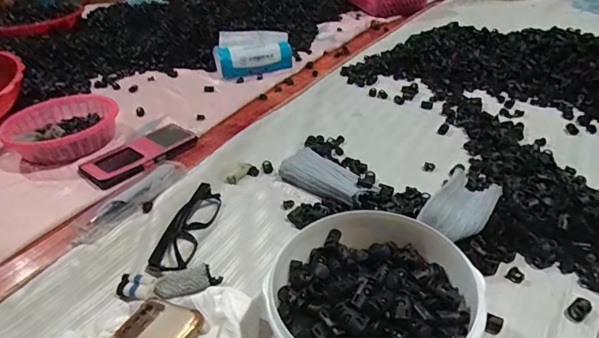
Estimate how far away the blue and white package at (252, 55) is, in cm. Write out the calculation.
Edge pixels: (213, 55), (292, 54)
True span ≈ 17.0 cm
Apparent span = √((292 - 213)² + (55 - 54)²) = 79 px
Focal length ≈ 410 px
Depth = focal length · true span / apparent span = 410 · 17.0 / 79 = 88.2 cm
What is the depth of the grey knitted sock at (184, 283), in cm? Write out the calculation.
Edge pixels: (156, 295), (221, 276)
True span ≈ 6.8 cm
Apparent span = √((221 - 156)² + (295 - 276)²) = 68 px
Depth = focal length · true span / apparent span = 410 · 6.8 / 68 = 41.0 cm
